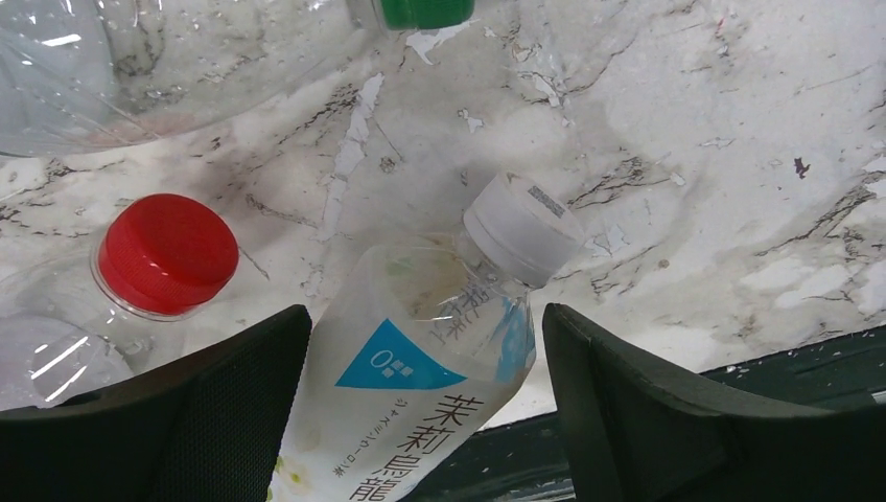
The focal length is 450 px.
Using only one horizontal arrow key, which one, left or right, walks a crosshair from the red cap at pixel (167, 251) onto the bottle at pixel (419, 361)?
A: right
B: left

A

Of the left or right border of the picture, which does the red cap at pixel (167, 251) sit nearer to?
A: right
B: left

B

